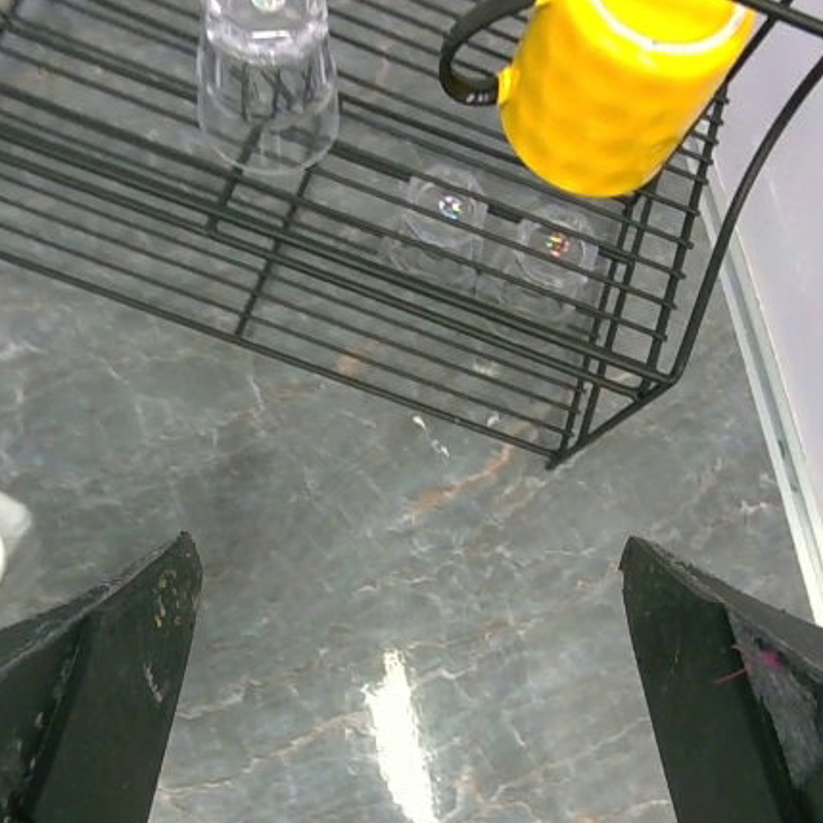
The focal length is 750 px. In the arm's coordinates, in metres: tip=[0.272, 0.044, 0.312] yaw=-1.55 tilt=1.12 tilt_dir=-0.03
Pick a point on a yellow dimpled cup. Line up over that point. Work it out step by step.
Yellow dimpled cup: at (616, 71)
Going straight down, the gripper lands at: (352, 613)
Gap right in the image ~ 0.091 m
Gap up in the image ~ 0.198 m
Image right, in the arm's axes = (cos(yaw), sin(yaw)) = (cos(-1.55), sin(-1.55)) = (0.021, -1.000)
Image up, in the arm's axes = (-sin(yaw), cos(yaw)) = (1.000, 0.021)
Move = gap right * image right + gap up * image up = 0.091 * (0.021, -1.000) + 0.198 * (1.000, 0.021) = (0.200, -0.087) m
New position = tip + move = (0.272, 0.044) + (0.200, -0.087) = (0.472, -0.043) m
Length of the move = sqrt(0.200**2 + (-0.087)**2) = 0.218 m
Lined up already (within 0.02 m)? 0.218 >= 0.02, so no
